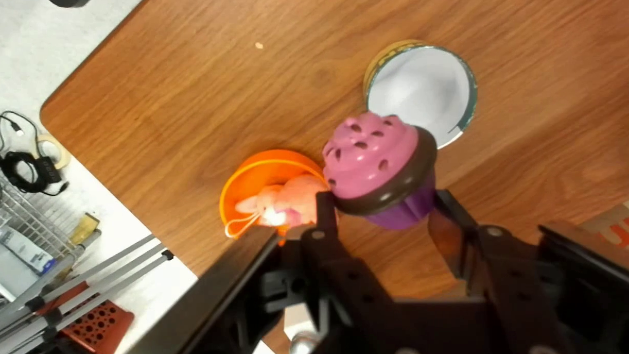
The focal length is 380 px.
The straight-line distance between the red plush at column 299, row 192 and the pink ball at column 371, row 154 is 12 centimeters.
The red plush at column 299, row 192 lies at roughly 27 centimeters from the camera.
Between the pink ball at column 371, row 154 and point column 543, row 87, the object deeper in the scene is point column 543, row 87.
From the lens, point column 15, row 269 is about 114 centimeters away.
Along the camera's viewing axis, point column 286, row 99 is 29 centimeters out.
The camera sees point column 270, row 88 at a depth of 28 centimeters.
